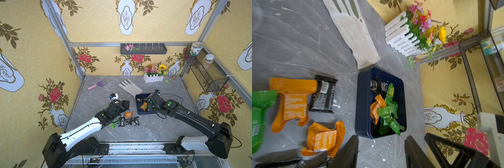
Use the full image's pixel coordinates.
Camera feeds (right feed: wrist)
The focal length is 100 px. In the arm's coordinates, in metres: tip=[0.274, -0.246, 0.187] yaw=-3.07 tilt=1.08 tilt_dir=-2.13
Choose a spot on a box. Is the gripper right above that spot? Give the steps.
Box: pixel (360, 106)
Where the gripper would land: (318, 129)
Gap right in the image ≈ 0.092 m
Gap up in the image ≈ 0.053 m
Image right, in the arm's axes = (cos(yaw), sin(yaw)) = (cos(-3.07), sin(-3.07)) = (-0.997, -0.072)
Image up, in the arm's axes = (-sin(yaw), cos(yaw)) = (0.072, -0.997)
Move = gap right · image right + gap up · image up = 0.092 · (-0.997, -0.072) + 0.053 · (0.072, -0.997) = (-0.088, -0.059) m
Target = tip + move = (0.274, -0.246) + (-0.088, -0.059) = (0.186, -0.305) m
Length of the move = √((-0.088)² + (-0.059)²) = 0.106 m
Lined up (within 0.02 m)? 0.106 ≥ 0.02, so no
